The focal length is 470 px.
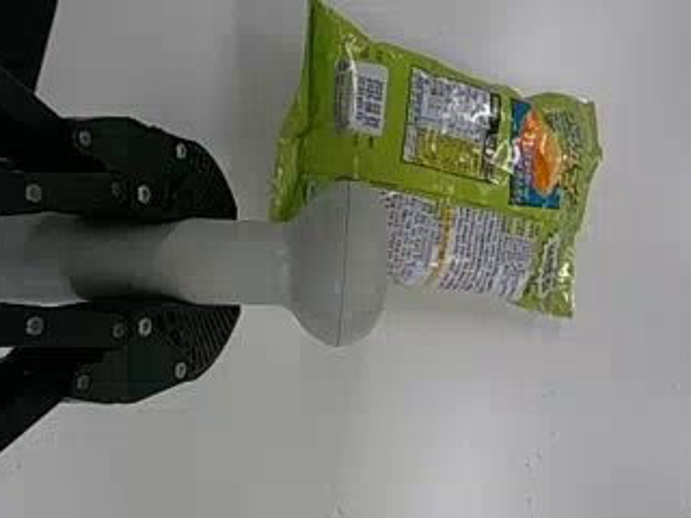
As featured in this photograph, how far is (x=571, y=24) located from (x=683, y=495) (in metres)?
0.453

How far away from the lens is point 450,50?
0.334 meters

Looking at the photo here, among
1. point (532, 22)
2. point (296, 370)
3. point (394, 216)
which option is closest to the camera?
point (394, 216)

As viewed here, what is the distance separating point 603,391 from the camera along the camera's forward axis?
39.1 centimetres

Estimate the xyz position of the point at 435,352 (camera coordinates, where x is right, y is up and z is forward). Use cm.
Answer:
(6.6, -6.8, 33.8)

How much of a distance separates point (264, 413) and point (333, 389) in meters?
0.046

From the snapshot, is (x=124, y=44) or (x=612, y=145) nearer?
(x=124, y=44)

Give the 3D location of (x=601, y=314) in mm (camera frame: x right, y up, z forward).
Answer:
(221, -48, 388)

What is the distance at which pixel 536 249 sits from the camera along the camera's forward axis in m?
0.306

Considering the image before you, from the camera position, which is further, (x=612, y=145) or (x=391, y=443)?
(x=612, y=145)

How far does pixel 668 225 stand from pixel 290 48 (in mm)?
367

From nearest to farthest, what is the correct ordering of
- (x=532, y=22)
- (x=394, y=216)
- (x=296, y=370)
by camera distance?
(x=394, y=216)
(x=296, y=370)
(x=532, y=22)

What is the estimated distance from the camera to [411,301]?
331 mm

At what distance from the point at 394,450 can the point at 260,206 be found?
0.193 m

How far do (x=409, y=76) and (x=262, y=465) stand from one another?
255mm

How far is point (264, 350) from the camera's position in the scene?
30.0 centimetres

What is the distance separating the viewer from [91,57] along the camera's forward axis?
26.6 centimetres

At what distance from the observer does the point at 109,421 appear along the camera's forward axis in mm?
277

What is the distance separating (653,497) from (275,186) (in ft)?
1.465

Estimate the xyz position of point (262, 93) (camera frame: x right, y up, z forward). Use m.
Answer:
(-0.051, 0.102, 0.294)

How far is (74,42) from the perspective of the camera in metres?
0.264

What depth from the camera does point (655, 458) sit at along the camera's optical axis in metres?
0.415

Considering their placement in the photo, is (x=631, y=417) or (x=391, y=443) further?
(x=631, y=417)
